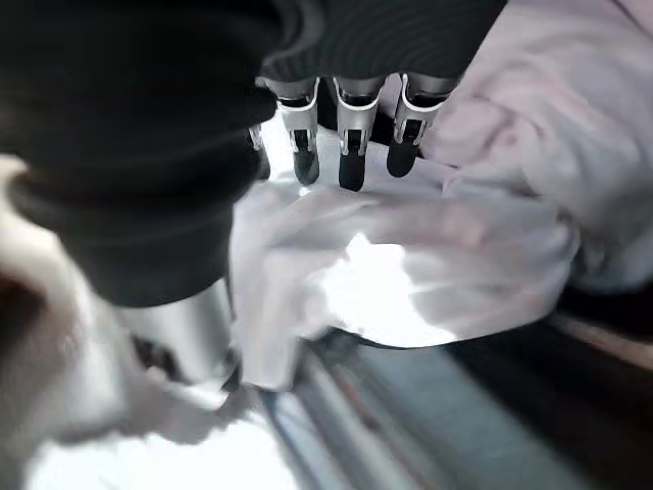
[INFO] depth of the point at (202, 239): 67 mm
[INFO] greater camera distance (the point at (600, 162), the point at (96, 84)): the point at (600, 162)
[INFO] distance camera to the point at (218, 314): 85 mm
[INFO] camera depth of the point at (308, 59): 67 mm
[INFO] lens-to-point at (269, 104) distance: 62 mm
